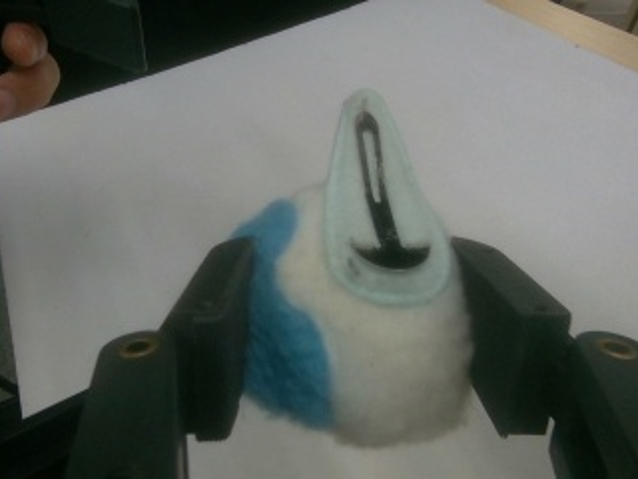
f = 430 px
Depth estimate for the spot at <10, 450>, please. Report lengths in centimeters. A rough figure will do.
6 cm
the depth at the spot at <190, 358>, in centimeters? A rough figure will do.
7 cm
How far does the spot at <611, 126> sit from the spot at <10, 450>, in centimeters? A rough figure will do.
39 cm
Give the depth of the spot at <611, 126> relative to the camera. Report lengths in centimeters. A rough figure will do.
33 cm
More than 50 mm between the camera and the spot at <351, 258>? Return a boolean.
True
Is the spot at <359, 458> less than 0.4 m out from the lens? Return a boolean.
True
